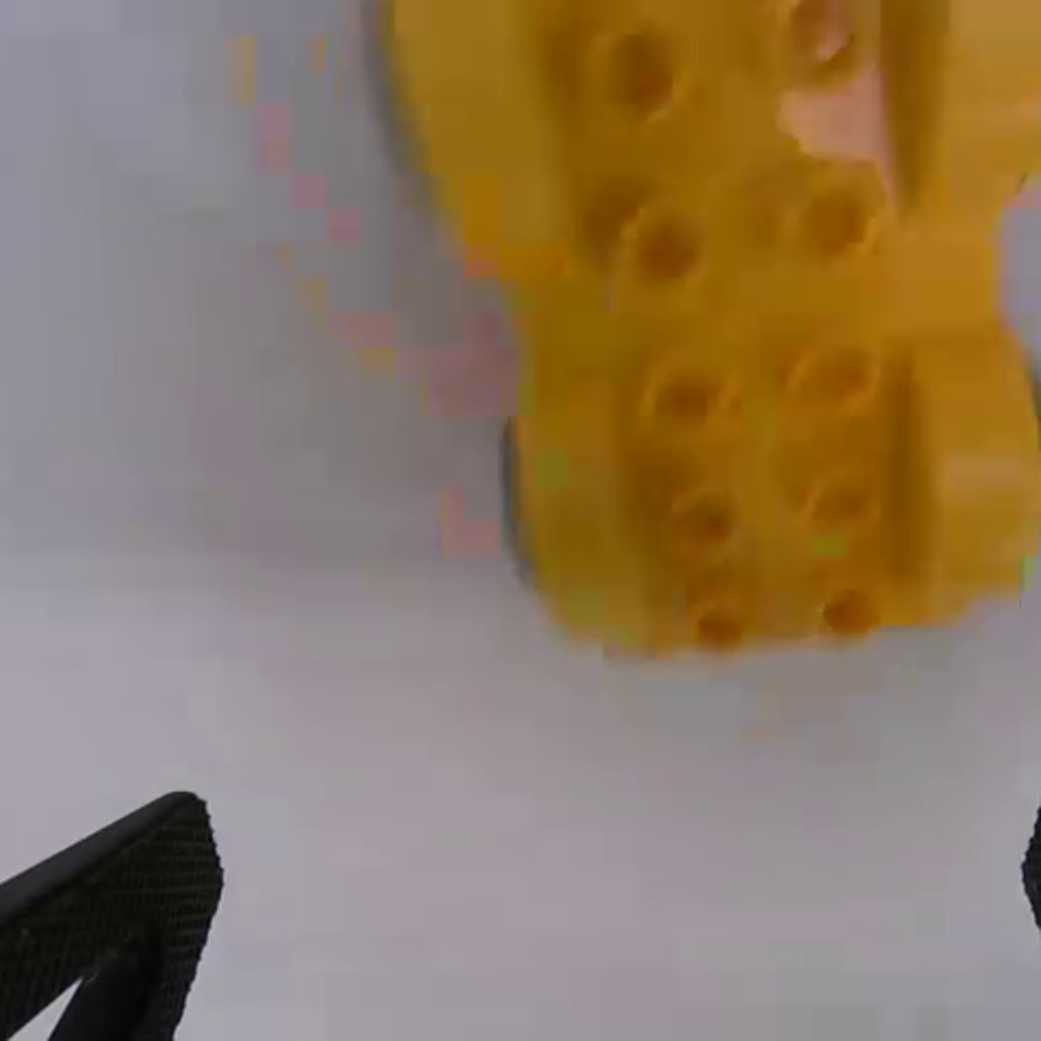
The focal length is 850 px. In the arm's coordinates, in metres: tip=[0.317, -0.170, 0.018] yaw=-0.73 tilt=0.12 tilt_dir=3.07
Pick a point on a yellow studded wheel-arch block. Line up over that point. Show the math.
Yellow studded wheel-arch block: at (729, 204)
Going straight down, the gripper lands at: (653, 591)
Offset right in the image ≈ 0.009 m
Offset up in the image ≈ 0.064 m
Image right, in the arm's axes = (cos(yaw), sin(yaw)) = (cos(-0.73), sin(-0.73)) = (0.745, -0.667)
Image up, in the arm's axes = (-sin(yaw), cos(yaw)) = (0.667, 0.745)
Move = offset right × image right + offset up × image up = 0.009 × (0.745, -0.667) + 0.064 × (0.667, 0.745) = (0.049, 0.042) m
Target = tip + move = (0.317, -0.170) + (0.049, 0.042) = (0.366, -0.128) m
Distance to move = √(0.049² + 0.042²) = 0.065 m
Lined up already (within 0.02 m)? 0.065 ≥ 0.02, so no
